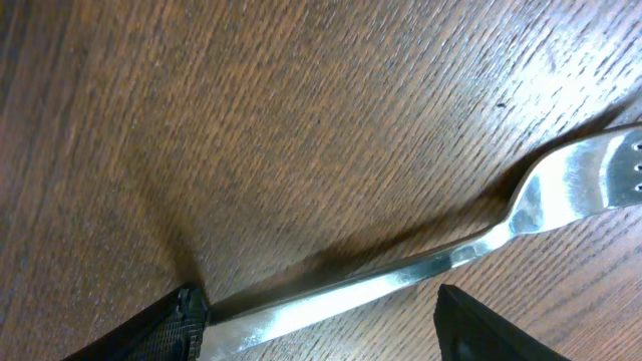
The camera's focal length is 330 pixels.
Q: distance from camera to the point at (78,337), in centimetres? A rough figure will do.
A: 10 cm
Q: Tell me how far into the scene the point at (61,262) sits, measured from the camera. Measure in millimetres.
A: 88 mm
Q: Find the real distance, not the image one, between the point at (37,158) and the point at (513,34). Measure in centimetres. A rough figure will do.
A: 12 cm
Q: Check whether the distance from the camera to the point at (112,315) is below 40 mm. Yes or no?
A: no
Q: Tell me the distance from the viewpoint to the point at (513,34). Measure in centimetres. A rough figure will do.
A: 8 cm
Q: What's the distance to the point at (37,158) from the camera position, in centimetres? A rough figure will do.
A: 8 cm
